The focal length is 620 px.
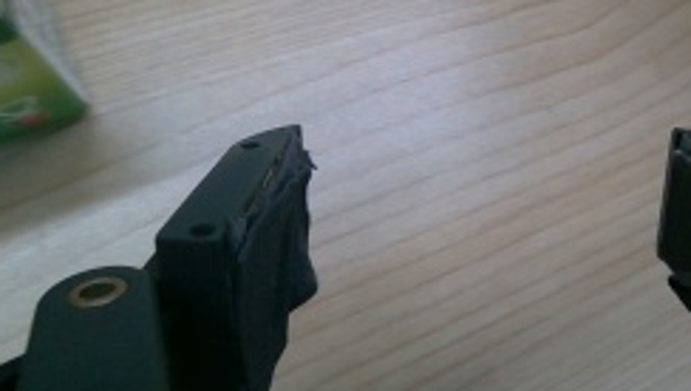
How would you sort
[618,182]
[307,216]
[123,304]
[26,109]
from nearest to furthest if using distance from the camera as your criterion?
1. [123,304]
2. [307,216]
3. [26,109]
4. [618,182]

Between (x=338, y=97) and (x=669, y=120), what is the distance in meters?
0.088

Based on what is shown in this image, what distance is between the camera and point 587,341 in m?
0.140

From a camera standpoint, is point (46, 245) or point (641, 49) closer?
point (46, 245)

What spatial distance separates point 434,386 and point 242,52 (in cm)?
8.6

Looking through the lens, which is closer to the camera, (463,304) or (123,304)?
(123,304)

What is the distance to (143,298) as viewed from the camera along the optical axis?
0.070 metres

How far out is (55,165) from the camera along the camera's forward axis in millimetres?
135

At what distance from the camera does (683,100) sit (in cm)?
15.4

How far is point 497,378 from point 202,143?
0.274 feet

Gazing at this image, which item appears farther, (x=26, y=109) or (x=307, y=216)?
(x=26, y=109)

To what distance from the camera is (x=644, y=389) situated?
0.140 metres

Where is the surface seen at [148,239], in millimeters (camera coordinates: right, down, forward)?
(-40, 9, 134)

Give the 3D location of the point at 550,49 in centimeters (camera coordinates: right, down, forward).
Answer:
(5.3, -3.8, 15.2)

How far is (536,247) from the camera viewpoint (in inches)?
5.62

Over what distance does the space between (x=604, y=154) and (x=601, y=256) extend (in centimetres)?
2.6

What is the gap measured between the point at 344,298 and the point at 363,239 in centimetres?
1.4

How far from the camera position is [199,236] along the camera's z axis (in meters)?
0.074

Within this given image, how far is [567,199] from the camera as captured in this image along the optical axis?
0.478 feet

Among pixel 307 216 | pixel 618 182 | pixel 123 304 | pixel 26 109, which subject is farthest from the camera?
pixel 618 182

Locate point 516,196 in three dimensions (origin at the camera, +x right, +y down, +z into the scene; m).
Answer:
(0.041, 0.000, 0.144)

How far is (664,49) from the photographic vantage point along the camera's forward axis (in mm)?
156

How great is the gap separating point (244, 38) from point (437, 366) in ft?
0.282
